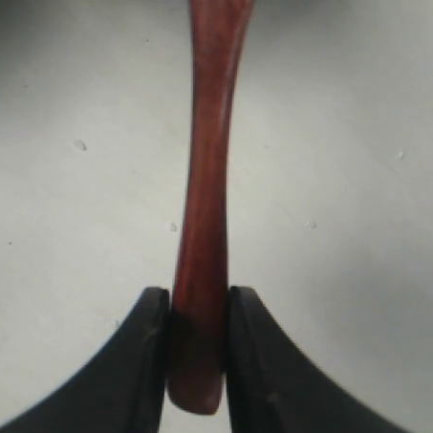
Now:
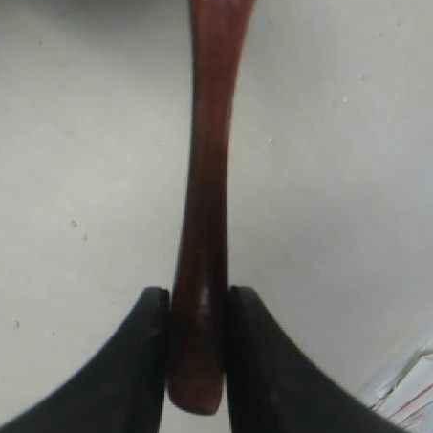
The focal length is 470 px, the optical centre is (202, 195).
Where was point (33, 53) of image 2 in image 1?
[141, 49]
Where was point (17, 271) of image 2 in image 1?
[119, 270]
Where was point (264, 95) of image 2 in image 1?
[395, 101]
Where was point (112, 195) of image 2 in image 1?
hidden
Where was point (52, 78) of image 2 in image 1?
[158, 76]
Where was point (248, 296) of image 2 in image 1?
on the gripper
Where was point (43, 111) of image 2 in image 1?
[148, 109]
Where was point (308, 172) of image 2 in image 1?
out of view
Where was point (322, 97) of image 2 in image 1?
out of view
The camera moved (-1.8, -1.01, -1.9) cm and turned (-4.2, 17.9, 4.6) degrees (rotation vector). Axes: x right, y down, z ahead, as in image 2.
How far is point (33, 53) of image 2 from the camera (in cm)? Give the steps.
Same point in image 1: (141, 49)
Lens distortion: small
Corrected for the turn = (141, 49) rotated by (4.2, -17.9, -4.6) degrees = (-39, 5)
Shift in x = -39 − 33 = -72 px
Pixels from centre = -39 − 202 = -241 px
Depth = (focal length × move right − pixels from centre × move ahead) / shift = (470 × (-1.8) − (-241) × (-1.9)) / (-72) = (-846 − 457.9) / (-72) = -1303.9 / (-72) = 18.1 cm
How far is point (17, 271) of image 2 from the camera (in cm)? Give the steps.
Same point in image 1: (119, 270)
Lens distortion: small
Corrected for the turn = (119, 270) rotated by (4.2, -17.9, -4.6) degrees = (-39, 254)
Shift in x = -39 − 17 = -56 px
Pixels from centre = -39 − 202 = -241 px
Depth = (focal length × move right − pixels from centre × move ahead) / shift = (470 × (-1.8) − (-241) × (-1.9)) / (-56) = (-846 − 457.9) / (-56) = -1303.9 / (-56) = 23.3 cm
